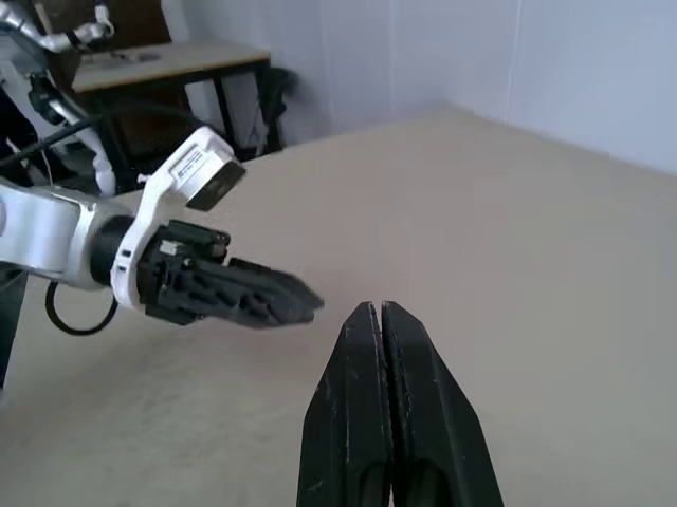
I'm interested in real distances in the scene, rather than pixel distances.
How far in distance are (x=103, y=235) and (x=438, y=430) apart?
234 millimetres

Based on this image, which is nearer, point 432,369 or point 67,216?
point 432,369

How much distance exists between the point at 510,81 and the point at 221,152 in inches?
24.53

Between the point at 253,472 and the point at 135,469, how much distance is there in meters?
0.07

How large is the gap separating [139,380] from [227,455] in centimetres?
9.7

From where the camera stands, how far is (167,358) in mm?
307

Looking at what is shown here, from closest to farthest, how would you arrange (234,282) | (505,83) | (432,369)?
(432,369)
(234,282)
(505,83)

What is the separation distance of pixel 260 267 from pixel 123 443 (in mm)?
139

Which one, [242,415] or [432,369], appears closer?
[432,369]

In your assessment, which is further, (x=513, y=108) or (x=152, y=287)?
(x=513, y=108)

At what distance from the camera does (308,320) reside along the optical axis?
21.1 cm

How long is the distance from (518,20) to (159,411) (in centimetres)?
71.6

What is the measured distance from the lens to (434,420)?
65mm

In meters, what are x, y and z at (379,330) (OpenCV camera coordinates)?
(0.009, 0.016, 0.087)

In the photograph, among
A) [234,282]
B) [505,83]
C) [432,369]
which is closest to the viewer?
[432,369]

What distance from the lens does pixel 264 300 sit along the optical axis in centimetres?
20.4

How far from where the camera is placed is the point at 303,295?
21.1 cm

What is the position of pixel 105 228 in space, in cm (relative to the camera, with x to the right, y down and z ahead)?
(-13.3, -1.5, 24.1)

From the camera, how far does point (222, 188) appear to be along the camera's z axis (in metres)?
0.25

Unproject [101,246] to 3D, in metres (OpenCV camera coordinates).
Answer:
(-0.134, -0.004, 0.237)

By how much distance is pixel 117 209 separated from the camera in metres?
0.25

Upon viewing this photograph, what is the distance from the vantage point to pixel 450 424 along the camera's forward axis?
6.5cm

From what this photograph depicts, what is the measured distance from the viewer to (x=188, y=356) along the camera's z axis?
1.001 ft
